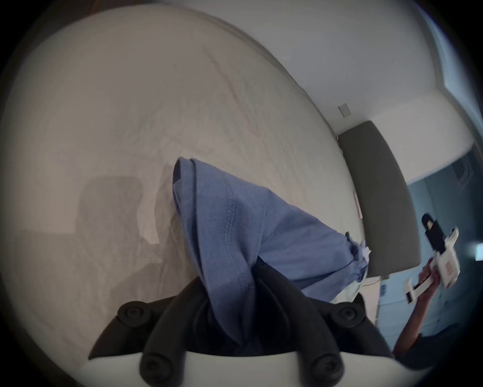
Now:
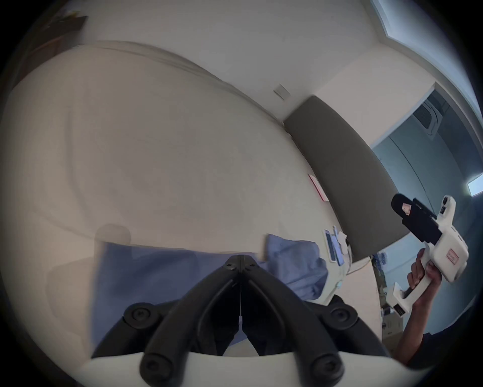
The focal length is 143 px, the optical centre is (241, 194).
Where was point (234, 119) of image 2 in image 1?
[318, 131]
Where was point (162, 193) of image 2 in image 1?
[310, 185]
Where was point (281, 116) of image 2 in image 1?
[338, 130]
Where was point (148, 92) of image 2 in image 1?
[270, 86]
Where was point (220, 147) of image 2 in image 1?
[320, 156]
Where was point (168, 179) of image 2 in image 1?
[309, 174]
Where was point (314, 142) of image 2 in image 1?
[362, 164]
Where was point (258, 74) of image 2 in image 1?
[328, 87]
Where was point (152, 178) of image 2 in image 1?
[304, 171]
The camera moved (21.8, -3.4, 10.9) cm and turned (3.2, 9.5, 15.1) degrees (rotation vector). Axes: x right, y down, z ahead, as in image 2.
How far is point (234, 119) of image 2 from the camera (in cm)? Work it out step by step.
Same point in image 1: (318, 131)
Lens distortion: too large to triangulate
Depth by eye ~ 56.5 cm
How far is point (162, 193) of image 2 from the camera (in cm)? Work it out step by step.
Same point in image 1: (310, 185)
Lens distortion: too large to triangulate
Depth by eye ~ 20.4 cm
